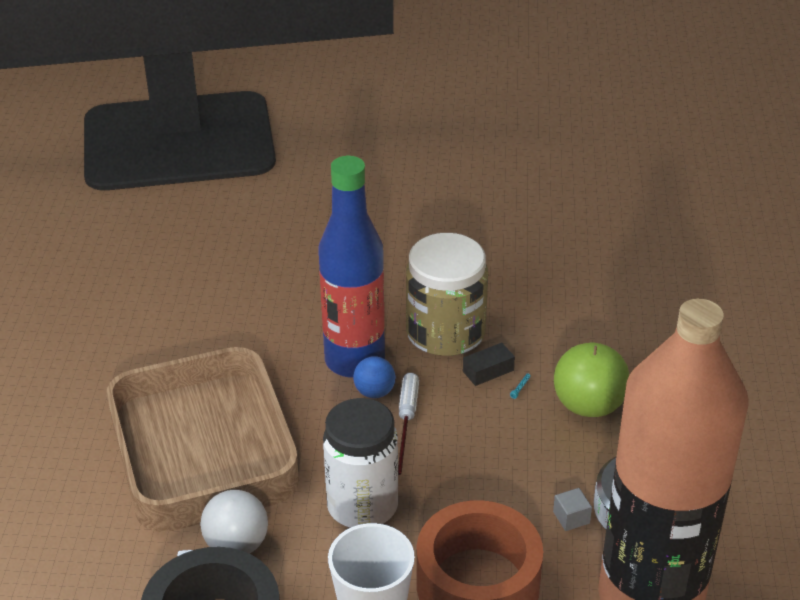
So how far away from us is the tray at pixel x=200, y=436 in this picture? Its depth is about 1.31 meters.
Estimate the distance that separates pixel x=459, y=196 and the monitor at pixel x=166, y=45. About 0.37 meters apart.
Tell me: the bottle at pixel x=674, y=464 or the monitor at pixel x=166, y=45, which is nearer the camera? That would be the bottle.
